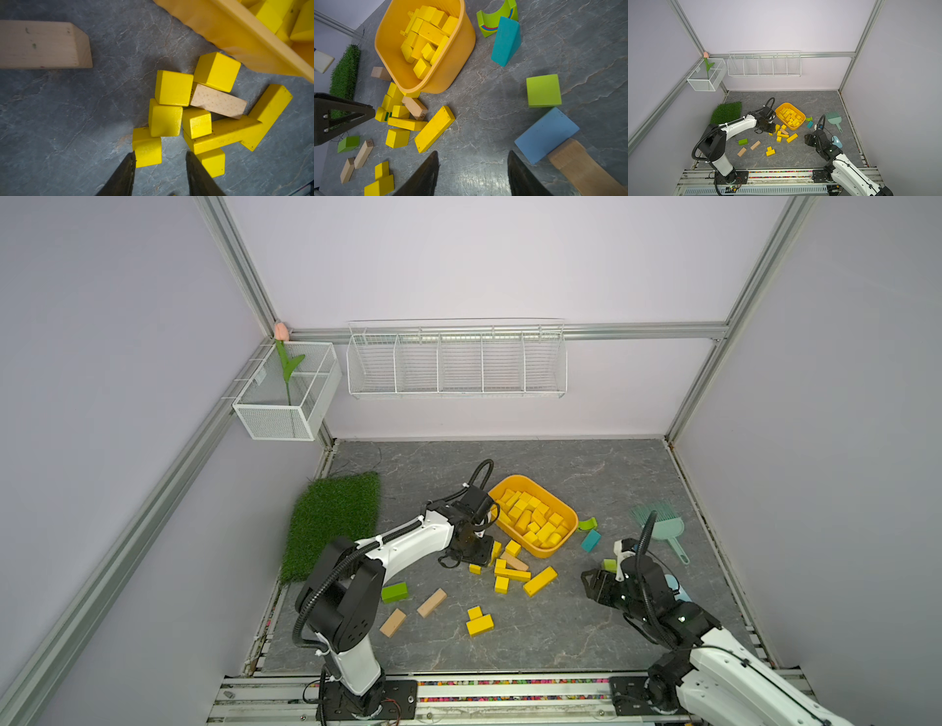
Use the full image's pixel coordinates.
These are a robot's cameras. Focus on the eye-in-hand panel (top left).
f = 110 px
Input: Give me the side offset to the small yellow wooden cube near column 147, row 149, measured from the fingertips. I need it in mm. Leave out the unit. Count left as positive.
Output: 11
